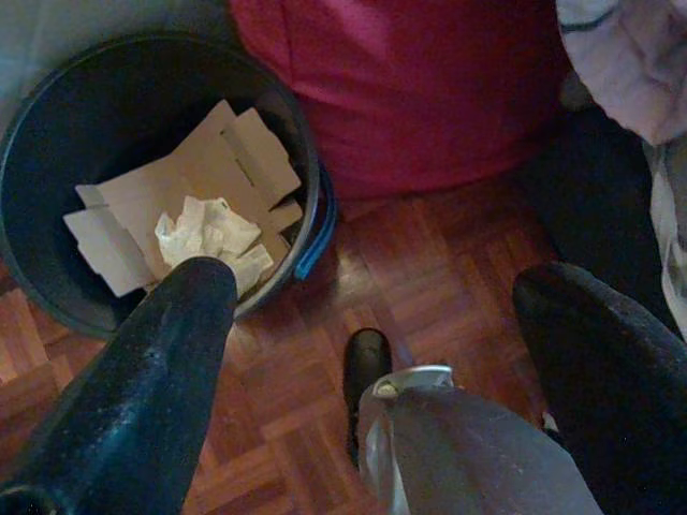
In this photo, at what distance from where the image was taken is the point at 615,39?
0.861 feet

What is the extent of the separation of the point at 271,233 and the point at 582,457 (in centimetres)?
36.5

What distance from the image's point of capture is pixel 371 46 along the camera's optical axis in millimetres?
294

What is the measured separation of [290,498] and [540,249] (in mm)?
472

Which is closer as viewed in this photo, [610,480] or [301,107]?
[610,480]

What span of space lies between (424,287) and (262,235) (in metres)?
0.269

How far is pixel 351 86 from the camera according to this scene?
1.087ft

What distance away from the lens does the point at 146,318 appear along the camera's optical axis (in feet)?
0.230

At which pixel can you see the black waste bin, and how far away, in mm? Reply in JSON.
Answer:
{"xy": [42, 118], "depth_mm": 350}

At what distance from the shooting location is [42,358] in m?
0.585

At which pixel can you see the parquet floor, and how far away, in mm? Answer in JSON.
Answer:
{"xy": [429, 258], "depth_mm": 605}

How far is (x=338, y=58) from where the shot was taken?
30.5cm

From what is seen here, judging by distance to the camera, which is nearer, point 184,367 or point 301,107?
point 184,367

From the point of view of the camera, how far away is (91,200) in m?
0.405

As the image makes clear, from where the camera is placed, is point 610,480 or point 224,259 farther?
point 224,259

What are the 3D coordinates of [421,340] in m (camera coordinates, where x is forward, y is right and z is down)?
(0.592, 0.110, 0.120)

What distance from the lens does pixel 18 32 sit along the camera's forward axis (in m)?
0.320

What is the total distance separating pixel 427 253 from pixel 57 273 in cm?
43.4

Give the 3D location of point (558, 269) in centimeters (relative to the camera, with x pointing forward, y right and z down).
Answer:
(9.2, 4.7, 0.4)
